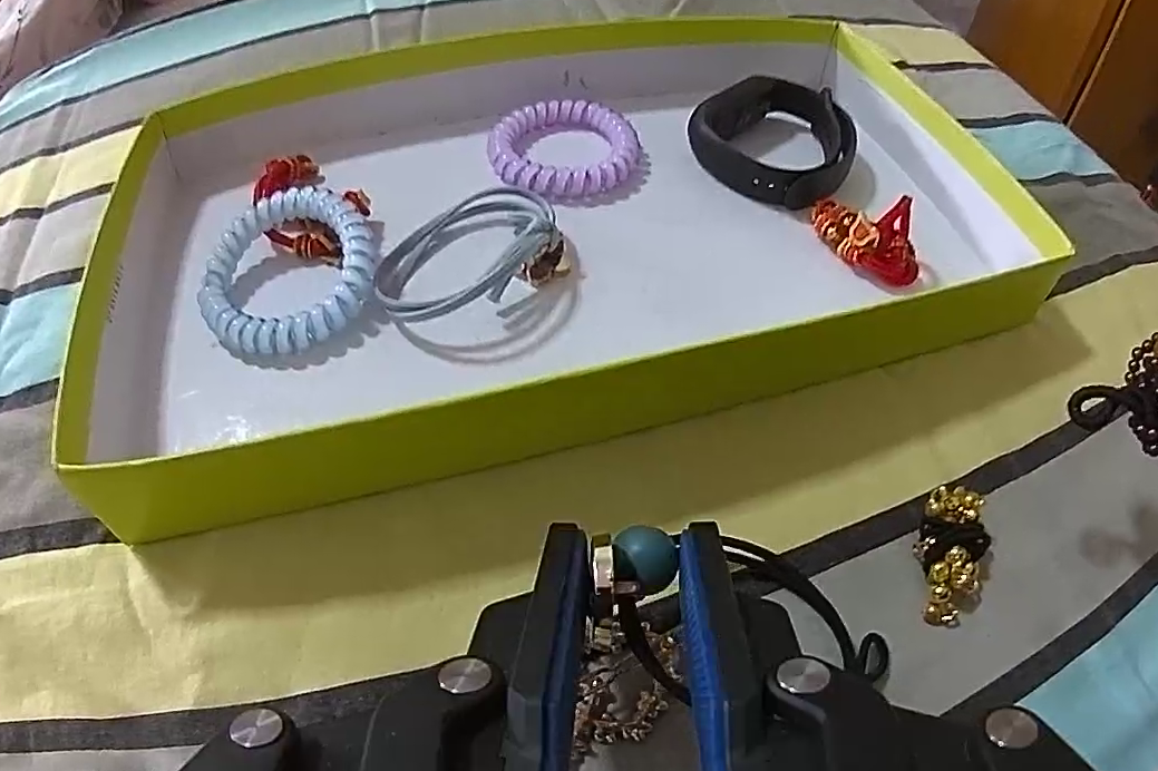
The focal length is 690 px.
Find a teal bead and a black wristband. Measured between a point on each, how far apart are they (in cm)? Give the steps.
Teal bead: at (642, 549), depth ≈ 12.3 cm
Black wristband: at (741, 107), depth ≈ 23.6 cm
Gap across the image ≈ 13.3 cm
Depth gap = 23.6 − 12.3 = 11.3 cm
Distance = √(gap across the image² + depth gap²) = √(13.3² + 11.3²) = 17.5 cm
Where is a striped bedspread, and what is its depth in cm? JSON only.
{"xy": [128, 665], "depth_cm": 11.1}
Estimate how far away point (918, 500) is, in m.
0.162
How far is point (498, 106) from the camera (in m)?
0.238
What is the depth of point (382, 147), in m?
0.223
